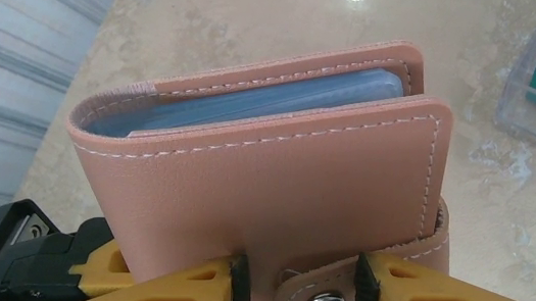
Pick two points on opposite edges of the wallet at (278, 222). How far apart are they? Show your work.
True span ≈ 6.9 cm
Endpoints: (121, 248), (439, 196)
Apparent span = √((439 - 121)² + (248 - 196)²) = 322 px
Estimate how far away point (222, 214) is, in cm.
7.9
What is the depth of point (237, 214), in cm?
8.0
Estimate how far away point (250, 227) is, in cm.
8.2
